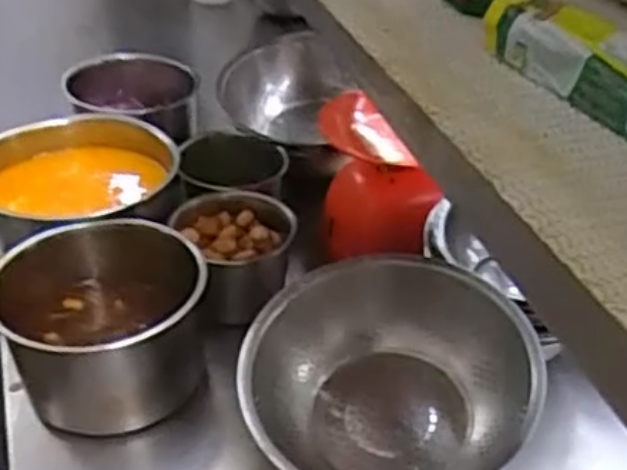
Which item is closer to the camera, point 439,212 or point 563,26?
point 563,26

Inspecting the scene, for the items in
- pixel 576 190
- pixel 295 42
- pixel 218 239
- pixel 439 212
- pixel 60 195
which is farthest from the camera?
pixel 295 42

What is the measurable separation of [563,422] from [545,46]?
1.601 feet

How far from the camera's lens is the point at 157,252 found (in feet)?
2.69

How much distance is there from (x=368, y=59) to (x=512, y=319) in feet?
1.10

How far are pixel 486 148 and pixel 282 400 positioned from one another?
419 millimetres

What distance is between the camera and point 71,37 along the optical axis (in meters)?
1.59

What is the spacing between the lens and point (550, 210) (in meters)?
0.31

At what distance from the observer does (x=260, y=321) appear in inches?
27.56

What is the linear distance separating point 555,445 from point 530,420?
0.14 meters

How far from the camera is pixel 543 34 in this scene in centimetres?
37.8

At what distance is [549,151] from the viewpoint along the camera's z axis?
342 millimetres

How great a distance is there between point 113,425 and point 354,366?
0.21 m

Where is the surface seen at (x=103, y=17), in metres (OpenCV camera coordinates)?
(-0.359, -0.374, 1.546)

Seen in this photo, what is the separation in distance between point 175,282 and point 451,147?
0.51 metres

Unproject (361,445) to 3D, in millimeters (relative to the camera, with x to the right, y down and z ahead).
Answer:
(40, 177, 707)

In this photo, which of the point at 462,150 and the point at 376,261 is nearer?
the point at 462,150

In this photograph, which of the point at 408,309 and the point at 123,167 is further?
the point at 123,167

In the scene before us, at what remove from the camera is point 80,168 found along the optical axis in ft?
3.24

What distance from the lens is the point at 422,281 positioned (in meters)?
0.73

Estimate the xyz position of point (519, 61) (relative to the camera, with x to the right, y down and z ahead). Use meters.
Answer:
(0.097, -0.081, 0.396)

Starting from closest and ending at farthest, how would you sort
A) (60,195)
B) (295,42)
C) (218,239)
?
(218,239), (60,195), (295,42)

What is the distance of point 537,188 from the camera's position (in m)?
0.32
